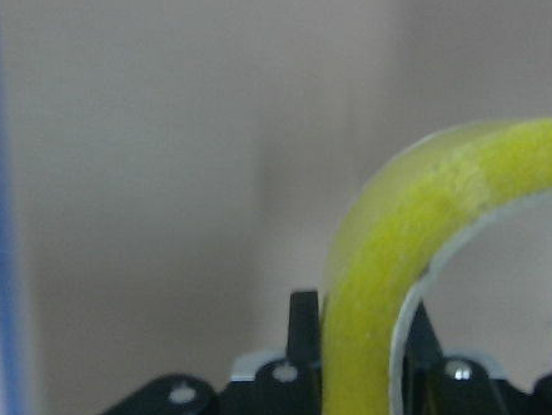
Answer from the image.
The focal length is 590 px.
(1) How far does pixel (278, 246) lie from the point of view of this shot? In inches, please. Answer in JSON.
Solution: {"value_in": 9.0}
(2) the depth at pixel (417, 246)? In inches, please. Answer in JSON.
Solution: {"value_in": 4.5}
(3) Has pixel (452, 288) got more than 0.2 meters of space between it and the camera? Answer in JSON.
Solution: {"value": true}
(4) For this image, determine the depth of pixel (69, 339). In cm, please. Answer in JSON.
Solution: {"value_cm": 23.0}
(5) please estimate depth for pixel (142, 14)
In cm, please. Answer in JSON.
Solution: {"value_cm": 20.7}
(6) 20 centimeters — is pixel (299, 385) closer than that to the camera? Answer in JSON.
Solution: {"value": true}
